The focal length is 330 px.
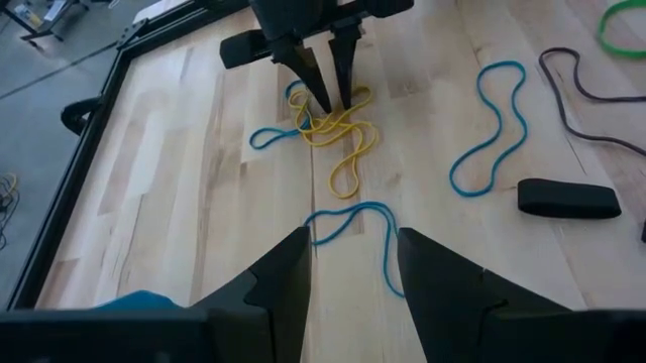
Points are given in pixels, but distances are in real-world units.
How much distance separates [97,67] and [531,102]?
11.308 ft

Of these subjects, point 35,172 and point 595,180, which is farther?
point 35,172

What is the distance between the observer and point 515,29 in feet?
1.028

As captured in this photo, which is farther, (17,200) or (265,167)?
(17,200)

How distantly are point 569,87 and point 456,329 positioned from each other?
0.934 ft

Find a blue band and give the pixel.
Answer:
(352, 212)

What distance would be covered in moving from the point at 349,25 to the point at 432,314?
0.925ft

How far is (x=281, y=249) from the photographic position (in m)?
0.087

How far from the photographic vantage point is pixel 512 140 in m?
0.263

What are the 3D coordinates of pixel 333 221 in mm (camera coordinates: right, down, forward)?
(7, 32, 288)

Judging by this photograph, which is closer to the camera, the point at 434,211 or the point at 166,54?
the point at 434,211

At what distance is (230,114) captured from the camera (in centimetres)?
41.6

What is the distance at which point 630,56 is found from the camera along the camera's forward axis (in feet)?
0.849

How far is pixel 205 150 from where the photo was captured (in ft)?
1.313

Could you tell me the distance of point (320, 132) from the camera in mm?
343

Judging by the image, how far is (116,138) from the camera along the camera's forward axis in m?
0.493

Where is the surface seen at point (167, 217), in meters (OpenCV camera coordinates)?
(-0.180, 0.037, 0.370)

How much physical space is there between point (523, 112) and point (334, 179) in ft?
0.560
